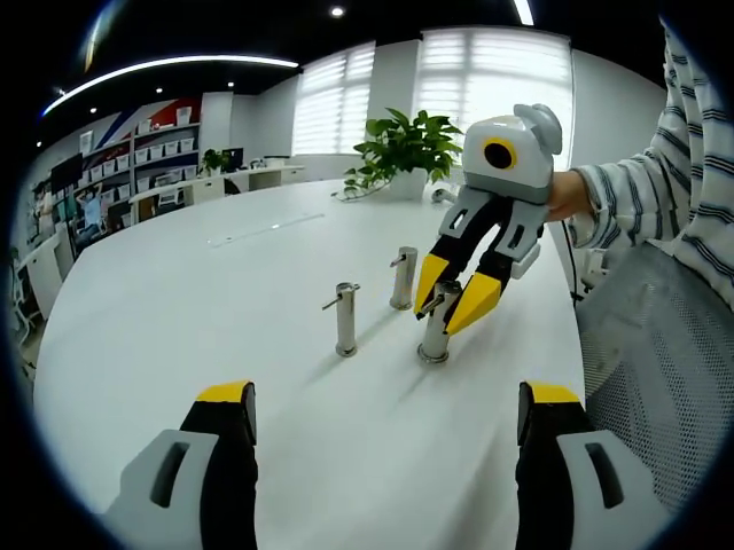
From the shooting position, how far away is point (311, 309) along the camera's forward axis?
245mm

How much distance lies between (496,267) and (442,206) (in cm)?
72.1

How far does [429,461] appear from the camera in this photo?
0.117 meters

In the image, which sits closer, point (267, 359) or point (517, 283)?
point (267, 359)

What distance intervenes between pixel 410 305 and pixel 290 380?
14.9 centimetres

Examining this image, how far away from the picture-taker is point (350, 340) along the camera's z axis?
19.0cm

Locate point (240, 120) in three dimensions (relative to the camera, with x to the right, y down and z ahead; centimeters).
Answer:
(-315.1, -353.6, 383.7)

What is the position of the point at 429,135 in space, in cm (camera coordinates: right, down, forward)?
(17.0, -52.4, 75.8)

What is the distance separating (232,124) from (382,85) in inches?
145.05

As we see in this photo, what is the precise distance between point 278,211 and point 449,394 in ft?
2.024

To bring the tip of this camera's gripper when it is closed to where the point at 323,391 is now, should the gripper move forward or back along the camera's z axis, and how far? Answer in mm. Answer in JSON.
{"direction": "forward", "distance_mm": 45}

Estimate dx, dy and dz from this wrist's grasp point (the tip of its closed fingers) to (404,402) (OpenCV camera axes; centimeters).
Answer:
(1.2, 2.9, 4.2)

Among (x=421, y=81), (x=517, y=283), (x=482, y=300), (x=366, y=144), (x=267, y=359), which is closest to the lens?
(x=482, y=300)

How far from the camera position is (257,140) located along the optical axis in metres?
4.193

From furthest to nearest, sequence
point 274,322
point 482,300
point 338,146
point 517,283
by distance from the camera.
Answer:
point 338,146 > point 517,283 > point 274,322 > point 482,300

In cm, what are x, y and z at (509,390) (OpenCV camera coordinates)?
(10.5, 9.1, 16.7)

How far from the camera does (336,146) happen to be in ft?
10.184

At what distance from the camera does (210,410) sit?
64 mm

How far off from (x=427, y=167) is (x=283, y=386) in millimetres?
814

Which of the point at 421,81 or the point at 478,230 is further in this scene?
the point at 421,81

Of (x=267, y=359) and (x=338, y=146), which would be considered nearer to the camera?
(x=267, y=359)

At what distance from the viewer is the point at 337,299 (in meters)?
0.165

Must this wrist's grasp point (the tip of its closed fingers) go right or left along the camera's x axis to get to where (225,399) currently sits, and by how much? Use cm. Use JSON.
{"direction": "left", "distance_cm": 6.7}

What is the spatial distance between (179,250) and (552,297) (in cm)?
66.6

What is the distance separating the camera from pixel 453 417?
0.481 ft

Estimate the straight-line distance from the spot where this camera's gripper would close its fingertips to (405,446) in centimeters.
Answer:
4.9

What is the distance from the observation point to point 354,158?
2950mm
